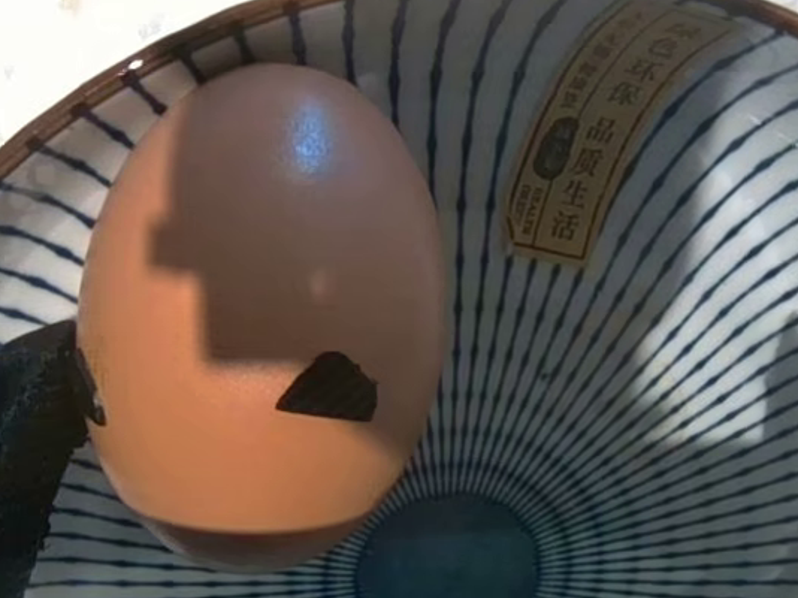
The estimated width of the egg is 4.0 cm.
